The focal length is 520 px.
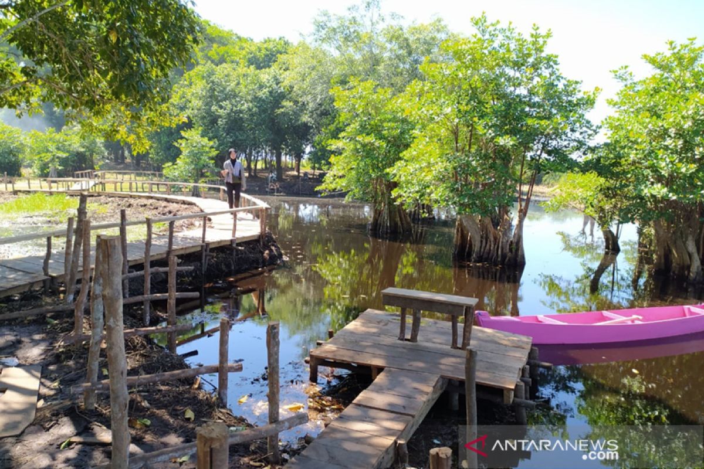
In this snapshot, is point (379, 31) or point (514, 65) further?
point (379, 31)

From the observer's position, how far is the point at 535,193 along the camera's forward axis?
4450cm

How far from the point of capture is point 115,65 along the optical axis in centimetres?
873

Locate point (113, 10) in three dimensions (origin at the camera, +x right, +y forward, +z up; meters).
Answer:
(-3.83, 8.37, 3.60)

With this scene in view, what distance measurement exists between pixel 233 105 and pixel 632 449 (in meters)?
36.1

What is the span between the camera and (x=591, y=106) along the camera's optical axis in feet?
50.8

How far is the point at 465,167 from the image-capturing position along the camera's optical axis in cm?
1616

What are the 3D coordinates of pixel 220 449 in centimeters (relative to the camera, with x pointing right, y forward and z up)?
(-81, 322, -133)

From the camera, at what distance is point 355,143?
2202cm

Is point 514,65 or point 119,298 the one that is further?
point 514,65

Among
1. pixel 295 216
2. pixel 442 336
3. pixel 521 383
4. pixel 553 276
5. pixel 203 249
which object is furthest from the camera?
pixel 295 216

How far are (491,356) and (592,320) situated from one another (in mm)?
4242

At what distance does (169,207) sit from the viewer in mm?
22891

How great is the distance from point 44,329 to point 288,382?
3725 mm

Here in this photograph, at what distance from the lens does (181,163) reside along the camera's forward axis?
32031 mm

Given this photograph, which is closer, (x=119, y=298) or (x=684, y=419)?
(x=119, y=298)

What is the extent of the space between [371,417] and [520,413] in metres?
2.41

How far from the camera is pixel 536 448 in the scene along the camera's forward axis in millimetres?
6820

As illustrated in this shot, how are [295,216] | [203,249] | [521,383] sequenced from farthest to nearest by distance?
[295,216] → [203,249] → [521,383]

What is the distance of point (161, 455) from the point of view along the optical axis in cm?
442

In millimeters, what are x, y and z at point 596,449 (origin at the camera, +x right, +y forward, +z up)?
(3246, 6898, -2849)

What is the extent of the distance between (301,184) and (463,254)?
23.8 meters

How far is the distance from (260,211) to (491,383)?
10.9 m
